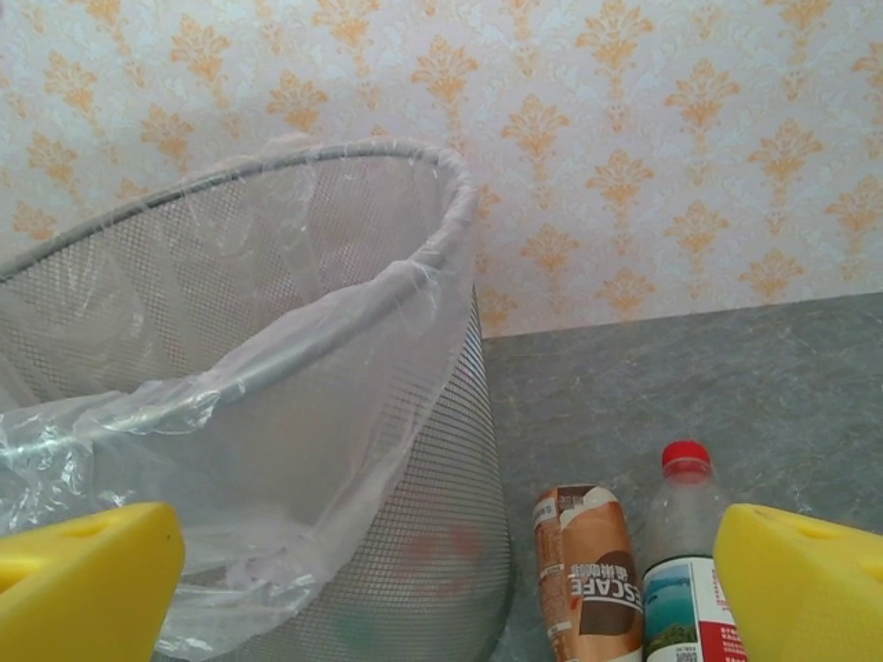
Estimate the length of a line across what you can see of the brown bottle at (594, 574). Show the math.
Real size ≈ 5.5 cm
Opposite edges: (540, 579), (635, 571)
Size in the image = sqrt((635 - 540)^2 + (579 - 571)^2) = 95 px
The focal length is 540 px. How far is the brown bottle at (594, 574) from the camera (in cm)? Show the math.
Distance = focal length * real size / size in the image = 540 * 5.5 / 95 = 31.3 cm
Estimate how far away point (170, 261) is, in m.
0.351
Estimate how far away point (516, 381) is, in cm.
54.4
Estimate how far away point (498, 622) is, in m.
0.341
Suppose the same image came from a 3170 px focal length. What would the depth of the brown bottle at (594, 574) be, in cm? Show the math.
Distance = focal length * real size / size in the image = 3170 * 5.5 / 95 = 183.5 cm
